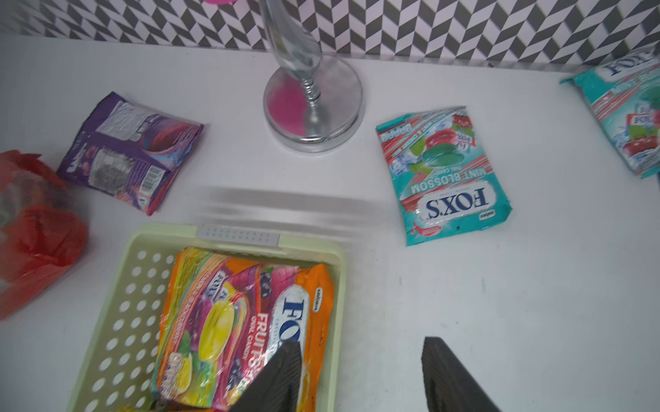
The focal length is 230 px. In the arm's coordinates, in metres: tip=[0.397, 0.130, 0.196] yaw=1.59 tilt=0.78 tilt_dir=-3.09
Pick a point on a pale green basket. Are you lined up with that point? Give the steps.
Pale green basket: at (113, 382)
Where the gripper would land if lowered vertically: (352, 314)
Offset right in the picture ≈ -0.224 m
Offset up in the picture ≈ -0.056 m
Picture right, in the arm's axes = (cos(yaw), sin(yaw)) = (cos(1.59), sin(1.59)) = (-0.019, 1.000)
Picture up, in the arm's axes = (-sin(yaw), cos(yaw)) = (-1.000, -0.019)
Move = offset right * picture right + offset up * picture up = -0.224 * (-0.019, 1.000) + (-0.056) * (-1.000, -0.019) = (0.060, -0.223) m
Target = tip + move = (0.397, 0.130) + (0.060, -0.223) = (0.457, -0.093) m
Distance to move = sqrt(0.060^2 + (-0.223)^2) = 0.231 m
Lined up (within 0.02 m)? 0.231 >= 0.02, so no
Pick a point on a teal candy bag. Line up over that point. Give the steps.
Teal candy bag: at (452, 198)
Where the gripper would land if lowered vertically: (352, 314)
Offset right in the picture ≈ 0.122 m
Offset up in the picture ≈ 0.127 m
Picture right, in the arm's axes = (cos(yaw), sin(yaw)) = (cos(1.59), sin(1.59)) = (-0.019, 1.000)
Picture up, in the arm's axes = (-sin(yaw), cos(yaw)) = (-1.000, -0.019)
Move = offset right * picture right + offset up * picture up = 0.122 * (-0.019, 1.000) + 0.127 * (-1.000, -0.019) = (-0.129, 0.120) m
Target = tip + move = (0.397, 0.130) + (-0.129, 0.120) = (0.268, 0.250) m
Distance to move = sqrt((-0.129)^2 + 0.120^2) = 0.176 m
Lined up before the move (within 0.02 m)? 0.176 >= 0.02, so no
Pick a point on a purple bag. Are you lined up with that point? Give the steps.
Purple bag: at (131, 148)
Where the gripper would land if lowered vertically: (352, 314)
Offset right in the picture ≈ -0.312 m
Offset up in the picture ≈ 0.200 m
Picture right, in the arm's axes = (cos(yaw), sin(yaw)) = (cos(1.59), sin(1.59)) = (-0.019, 1.000)
Picture up, in the arm's axes = (-sin(yaw), cos(yaw)) = (-1.000, -0.019)
Move = offset right * picture right + offset up * picture up = -0.312 * (-0.019, 1.000) + 0.200 * (-1.000, -0.019) = (-0.194, -0.316) m
Target = tip + move = (0.397, 0.130) + (-0.194, -0.316) = (0.203, -0.186) m
Distance to move = sqrt((-0.194)^2 + (-0.316)^2) = 0.371 m
Lined up (within 0.02 m)? 0.371 >= 0.02, so no
